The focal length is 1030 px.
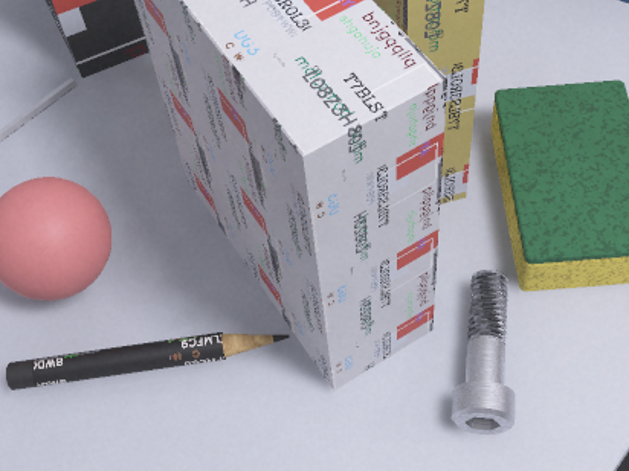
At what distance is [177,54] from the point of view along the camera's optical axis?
1.515 ft

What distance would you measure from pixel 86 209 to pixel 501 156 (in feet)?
0.76

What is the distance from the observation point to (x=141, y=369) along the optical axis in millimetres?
544

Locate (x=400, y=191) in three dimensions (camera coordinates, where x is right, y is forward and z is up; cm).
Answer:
(3.5, 42.1, 1.8)

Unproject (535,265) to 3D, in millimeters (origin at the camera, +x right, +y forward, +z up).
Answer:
(115, 536, -16)

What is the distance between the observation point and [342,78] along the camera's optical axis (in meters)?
0.38

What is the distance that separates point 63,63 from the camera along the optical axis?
67.3 centimetres

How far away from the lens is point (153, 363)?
542 millimetres

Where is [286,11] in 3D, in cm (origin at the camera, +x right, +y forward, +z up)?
(-1.1, 40.0, 8.7)

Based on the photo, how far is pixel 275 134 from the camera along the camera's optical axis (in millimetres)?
382

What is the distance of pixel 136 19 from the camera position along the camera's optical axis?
64.5 centimetres

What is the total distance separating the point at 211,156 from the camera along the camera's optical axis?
0.51 metres

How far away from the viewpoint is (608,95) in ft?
1.91
